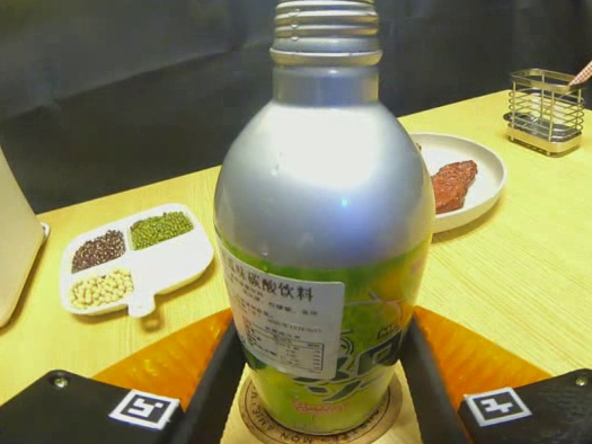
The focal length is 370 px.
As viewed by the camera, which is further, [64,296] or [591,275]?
[64,296]

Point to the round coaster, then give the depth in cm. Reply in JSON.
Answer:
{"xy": [319, 434], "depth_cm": 15.0}

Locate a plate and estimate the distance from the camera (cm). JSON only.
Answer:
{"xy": [483, 180], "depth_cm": 33.8}

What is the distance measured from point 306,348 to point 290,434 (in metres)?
0.096

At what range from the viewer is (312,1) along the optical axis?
2.87 inches

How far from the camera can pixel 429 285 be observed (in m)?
0.254

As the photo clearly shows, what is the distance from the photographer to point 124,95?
470mm

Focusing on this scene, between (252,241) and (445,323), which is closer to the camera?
(252,241)

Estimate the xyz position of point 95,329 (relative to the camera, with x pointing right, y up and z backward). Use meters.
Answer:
(-0.161, -0.105, -0.256)

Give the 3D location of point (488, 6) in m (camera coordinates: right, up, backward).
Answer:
(0.420, 0.527, -0.591)

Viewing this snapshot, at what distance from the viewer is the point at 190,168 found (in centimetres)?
55.9

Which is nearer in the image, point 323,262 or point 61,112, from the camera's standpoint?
point 323,262

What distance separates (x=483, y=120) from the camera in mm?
503

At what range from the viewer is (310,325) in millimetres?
98

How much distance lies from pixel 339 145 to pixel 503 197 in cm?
30.2

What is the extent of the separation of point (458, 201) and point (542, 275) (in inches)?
4.49

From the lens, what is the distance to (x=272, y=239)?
85 mm

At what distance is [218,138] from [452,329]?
504 millimetres

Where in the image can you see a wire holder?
[545, 111]

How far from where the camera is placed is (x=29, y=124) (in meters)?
0.437
